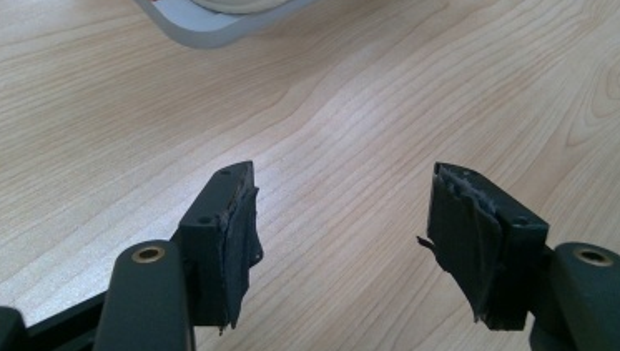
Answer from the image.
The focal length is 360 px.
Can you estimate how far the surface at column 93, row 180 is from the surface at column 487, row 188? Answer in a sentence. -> Measured in 3D, the distance from the surface at column 487, row 188 to the surface at column 93, row 180 is 14.7 cm.
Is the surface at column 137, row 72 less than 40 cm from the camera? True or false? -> true
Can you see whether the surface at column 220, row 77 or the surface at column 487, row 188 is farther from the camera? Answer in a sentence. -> From the camera's viewpoint, the farther of the surface at column 220, row 77 and the surface at column 487, row 188 is the surface at column 220, row 77.
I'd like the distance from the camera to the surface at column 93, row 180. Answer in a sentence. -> In camera coordinates, the surface at column 93, row 180 has a depth of 15.0 cm.
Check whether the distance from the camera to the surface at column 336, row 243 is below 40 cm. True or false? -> true
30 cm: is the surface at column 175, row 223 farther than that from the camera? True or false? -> false
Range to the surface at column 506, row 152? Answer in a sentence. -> The surface at column 506, row 152 sits 22.0 cm from the camera.
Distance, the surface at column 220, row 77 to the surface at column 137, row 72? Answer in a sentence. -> The distance separating the surface at column 220, row 77 and the surface at column 137, row 72 is roughly 4.0 cm.
